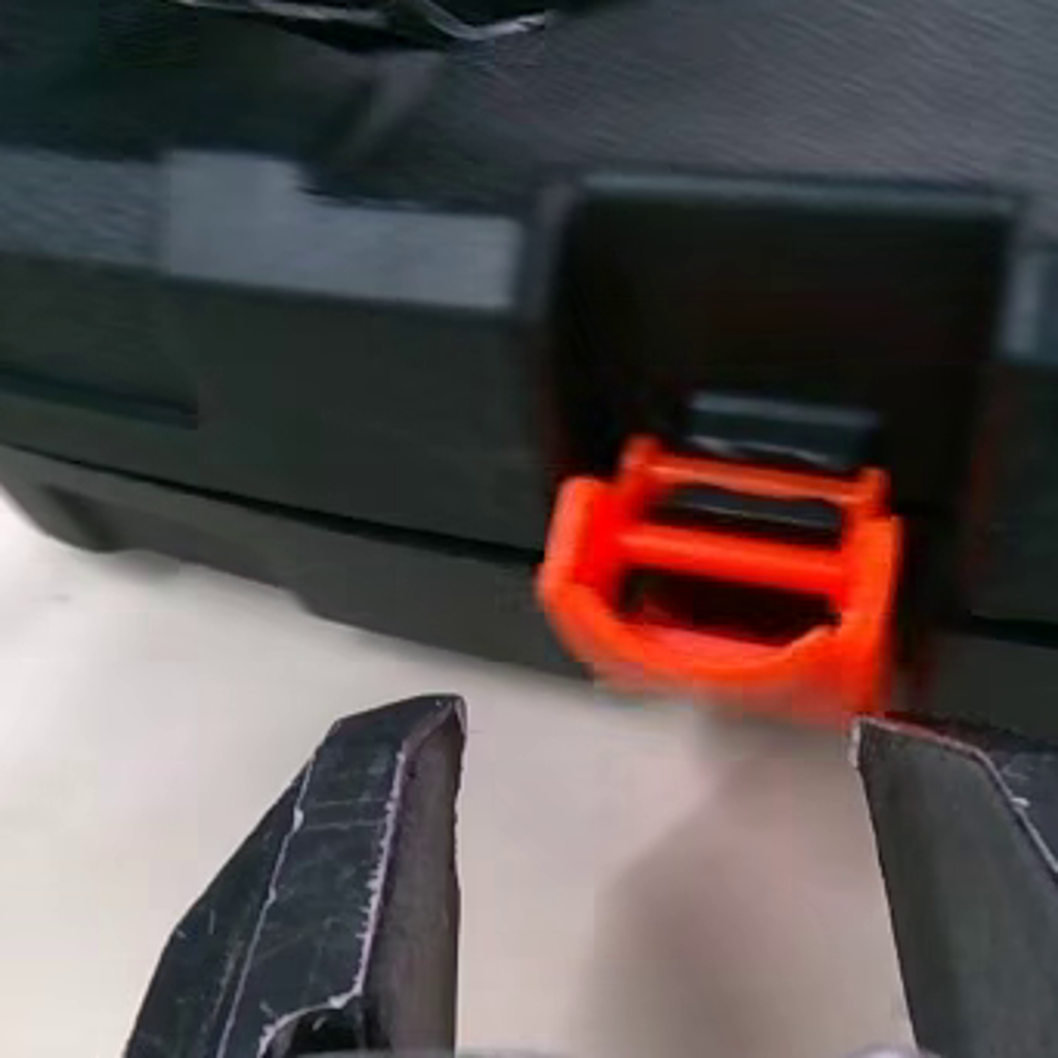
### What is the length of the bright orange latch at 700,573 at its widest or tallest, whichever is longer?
Roughly 2.7cm at its longest.

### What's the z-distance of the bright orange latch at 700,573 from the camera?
Maybe 10.1cm.

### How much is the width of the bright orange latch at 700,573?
About 1.9cm across.

